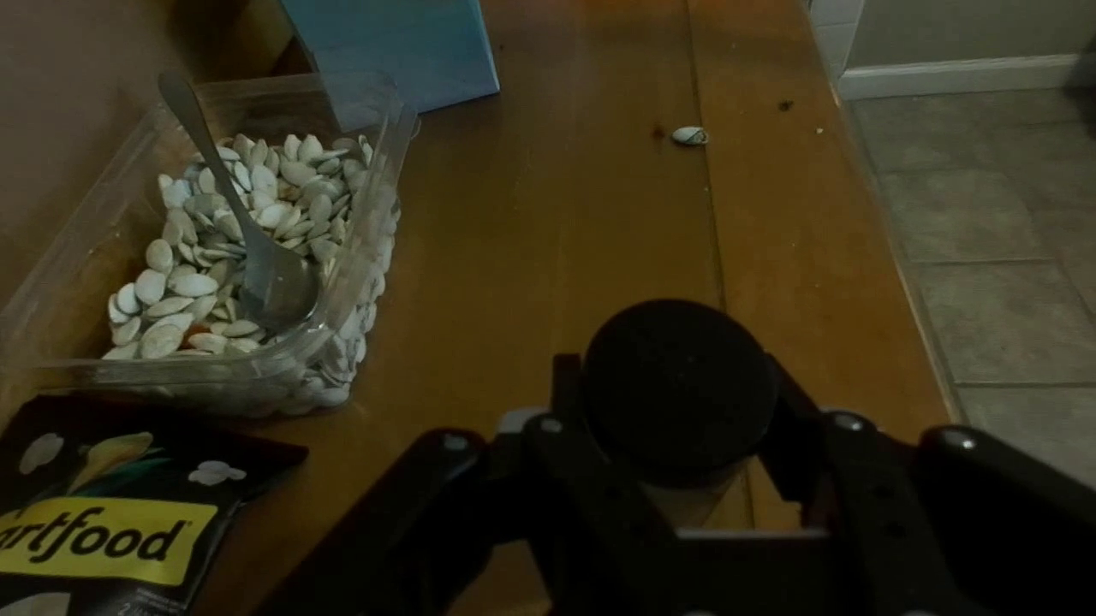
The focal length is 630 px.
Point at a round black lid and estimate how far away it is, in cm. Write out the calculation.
Location: (680, 384)
Opposite edges: (601, 326), (753, 453)
Span in the image = sqrt((753 - 601)**2 + (453 - 326)**2) = 198 px
Actual span ~ 4.3 cm
Distance from the camera = focal length * actual span / span in the image = 630 * 4.3 / 198 = 13.7 cm
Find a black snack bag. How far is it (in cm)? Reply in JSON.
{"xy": [103, 514], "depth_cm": 21.5}
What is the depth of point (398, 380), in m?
0.28
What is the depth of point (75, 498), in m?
0.22
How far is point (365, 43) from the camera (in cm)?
36.8
